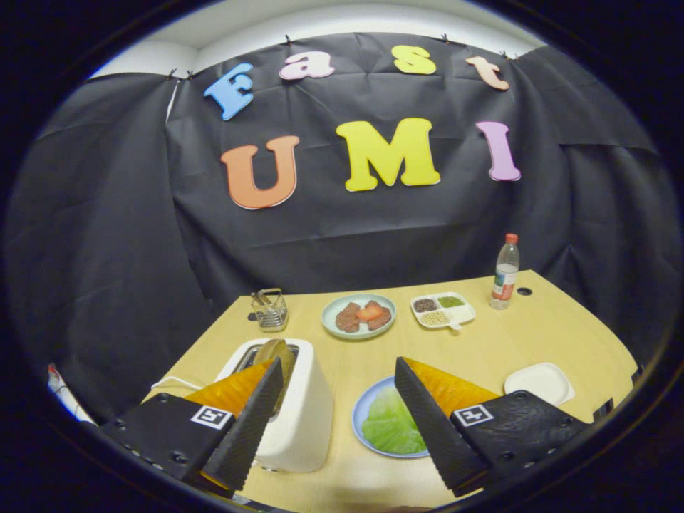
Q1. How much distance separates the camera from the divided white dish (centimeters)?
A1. 57.2

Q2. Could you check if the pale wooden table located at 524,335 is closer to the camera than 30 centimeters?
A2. no

